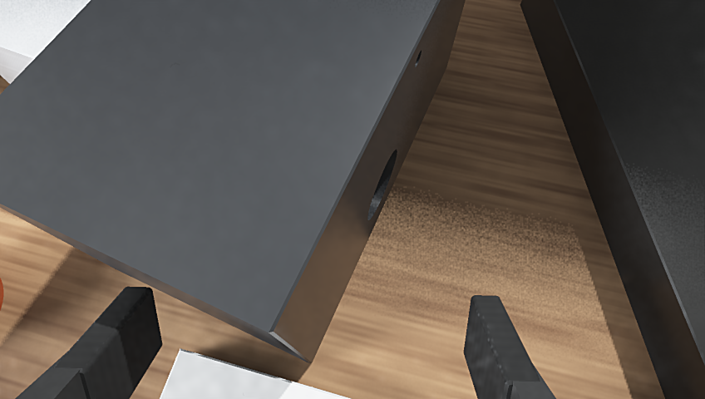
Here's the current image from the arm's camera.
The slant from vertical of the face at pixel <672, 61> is 90°.
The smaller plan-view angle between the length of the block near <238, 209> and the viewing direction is 25°.
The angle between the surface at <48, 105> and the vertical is 90°.
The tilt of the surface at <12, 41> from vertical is 90°.
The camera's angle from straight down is 24°.
